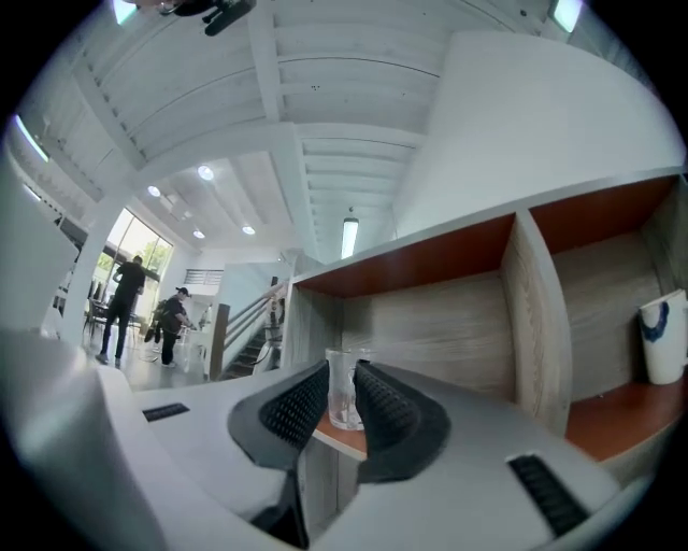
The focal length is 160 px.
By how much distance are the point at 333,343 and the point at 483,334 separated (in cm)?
24.3

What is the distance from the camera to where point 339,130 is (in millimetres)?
1062

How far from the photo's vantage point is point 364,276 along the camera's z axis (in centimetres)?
21.5

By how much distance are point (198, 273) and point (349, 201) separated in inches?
195.54

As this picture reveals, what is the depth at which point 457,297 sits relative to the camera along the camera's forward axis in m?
0.198

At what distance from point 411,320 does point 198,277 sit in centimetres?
584.3

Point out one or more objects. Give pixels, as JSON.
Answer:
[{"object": "cup", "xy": [342, 391]}]

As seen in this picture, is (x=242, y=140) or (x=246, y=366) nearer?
(x=242, y=140)

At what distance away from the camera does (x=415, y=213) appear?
4.633 feet

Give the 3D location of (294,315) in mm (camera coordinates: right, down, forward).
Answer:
(-79, 61, 248)

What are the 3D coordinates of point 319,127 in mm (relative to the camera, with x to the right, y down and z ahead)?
(-196, -1222, 1030)

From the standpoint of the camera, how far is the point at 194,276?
3898 millimetres

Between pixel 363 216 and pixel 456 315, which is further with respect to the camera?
pixel 363 216

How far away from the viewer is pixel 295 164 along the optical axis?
52.85 inches

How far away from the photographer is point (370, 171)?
1633 mm

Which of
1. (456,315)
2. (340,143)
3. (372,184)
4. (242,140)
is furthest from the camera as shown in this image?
(372,184)

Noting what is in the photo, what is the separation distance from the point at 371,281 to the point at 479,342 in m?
0.170

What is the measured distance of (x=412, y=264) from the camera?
177 millimetres
